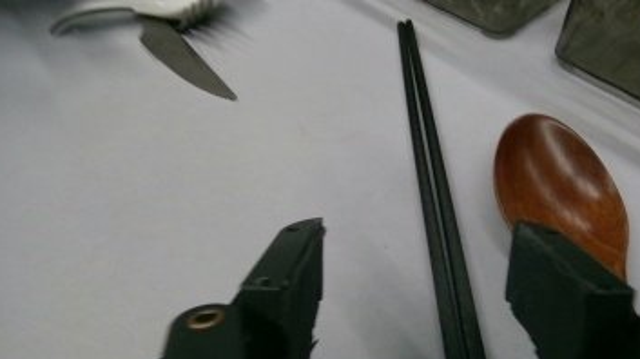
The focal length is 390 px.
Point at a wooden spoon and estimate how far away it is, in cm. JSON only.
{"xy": [559, 178], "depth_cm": 13.6}
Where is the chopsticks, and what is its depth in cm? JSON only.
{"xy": [436, 209], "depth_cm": 15.3}
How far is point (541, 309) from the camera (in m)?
0.080
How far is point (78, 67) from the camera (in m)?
0.238
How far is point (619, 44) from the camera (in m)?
0.163
